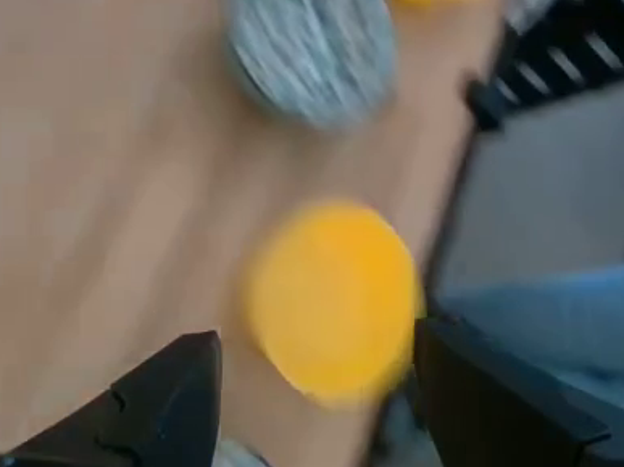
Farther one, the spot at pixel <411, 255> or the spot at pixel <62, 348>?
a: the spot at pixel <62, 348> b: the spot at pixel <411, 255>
b
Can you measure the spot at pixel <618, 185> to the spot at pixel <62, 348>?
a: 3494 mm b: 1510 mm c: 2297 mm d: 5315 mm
c
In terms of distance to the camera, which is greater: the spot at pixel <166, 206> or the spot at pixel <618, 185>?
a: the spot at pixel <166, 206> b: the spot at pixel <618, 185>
b
